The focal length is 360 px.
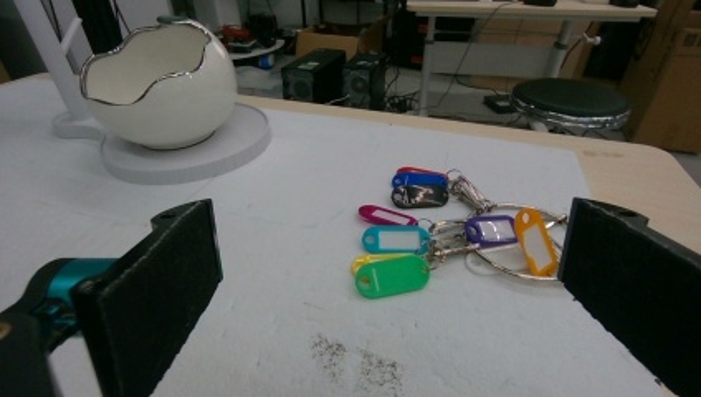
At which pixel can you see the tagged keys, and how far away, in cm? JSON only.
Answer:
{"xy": [450, 227], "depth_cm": 26.4}

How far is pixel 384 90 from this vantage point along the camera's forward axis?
6.354 ft

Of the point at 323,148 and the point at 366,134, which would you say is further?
the point at 366,134

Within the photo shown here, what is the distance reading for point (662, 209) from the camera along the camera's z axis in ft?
1.040

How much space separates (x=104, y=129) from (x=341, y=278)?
324 millimetres

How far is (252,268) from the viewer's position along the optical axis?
23.7cm

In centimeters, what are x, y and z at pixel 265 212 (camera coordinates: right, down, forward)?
(-6.8, 1.2, 28.6)

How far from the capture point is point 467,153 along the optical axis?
36.3cm

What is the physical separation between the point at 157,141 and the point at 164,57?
0.106 metres

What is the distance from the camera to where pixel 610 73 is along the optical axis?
212.6 centimetres

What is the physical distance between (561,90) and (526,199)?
898 millimetres

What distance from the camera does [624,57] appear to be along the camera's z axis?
2.061 metres

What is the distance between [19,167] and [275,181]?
0.256 metres

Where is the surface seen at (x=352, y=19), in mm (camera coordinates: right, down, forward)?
(21, -1377, 2756)

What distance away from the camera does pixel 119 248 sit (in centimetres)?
25.3

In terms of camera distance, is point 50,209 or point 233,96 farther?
point 233,96

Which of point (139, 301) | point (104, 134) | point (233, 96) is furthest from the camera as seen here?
point (104, 134)

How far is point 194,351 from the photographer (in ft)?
0.623
